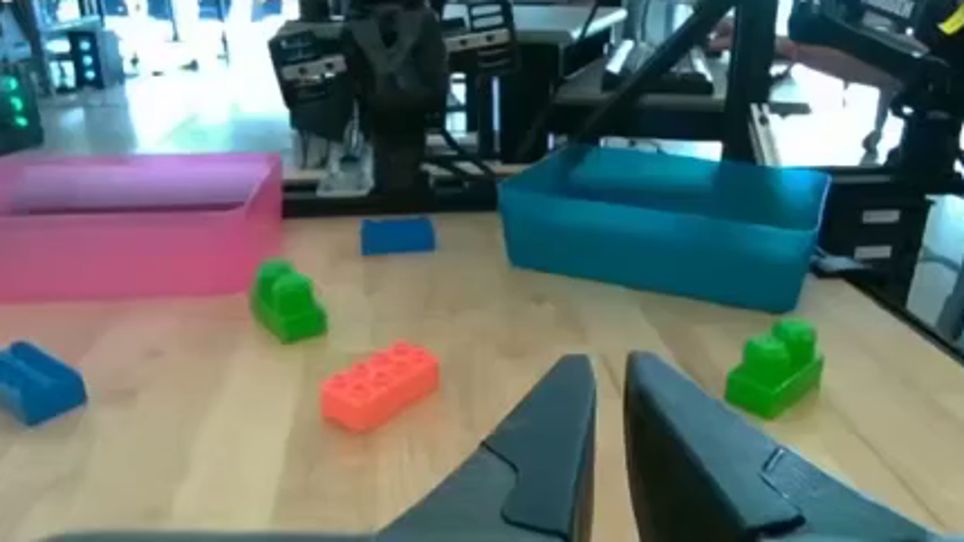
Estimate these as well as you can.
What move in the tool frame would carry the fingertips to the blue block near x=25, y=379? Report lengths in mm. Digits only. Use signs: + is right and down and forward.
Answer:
[-293, +136, +254]
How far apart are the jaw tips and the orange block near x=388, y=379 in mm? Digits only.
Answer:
315
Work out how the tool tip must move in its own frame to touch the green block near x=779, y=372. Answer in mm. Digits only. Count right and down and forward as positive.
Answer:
[+126, +139, +270]
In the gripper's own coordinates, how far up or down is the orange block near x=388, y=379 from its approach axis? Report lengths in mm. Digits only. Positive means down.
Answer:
+141
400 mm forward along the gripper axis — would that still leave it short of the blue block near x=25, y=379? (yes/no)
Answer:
no
